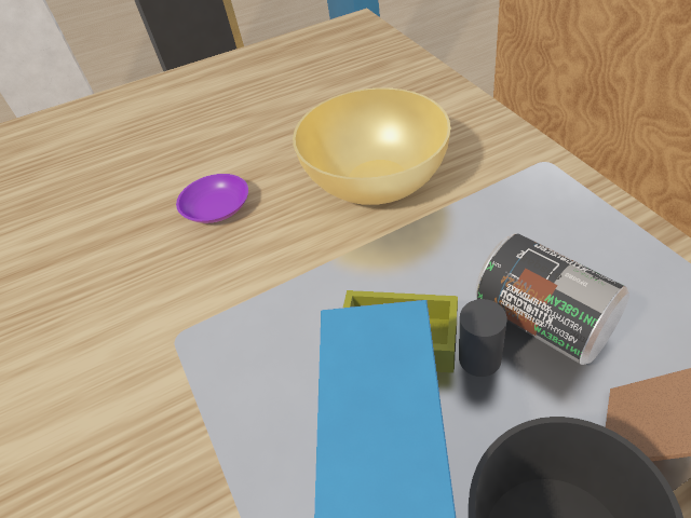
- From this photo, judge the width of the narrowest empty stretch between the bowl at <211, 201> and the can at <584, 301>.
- 29.4 centimetres
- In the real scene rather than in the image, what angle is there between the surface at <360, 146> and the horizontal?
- 40°
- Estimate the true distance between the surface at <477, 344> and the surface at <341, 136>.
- 35.8 centimetres
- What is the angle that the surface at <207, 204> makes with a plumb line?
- 89°
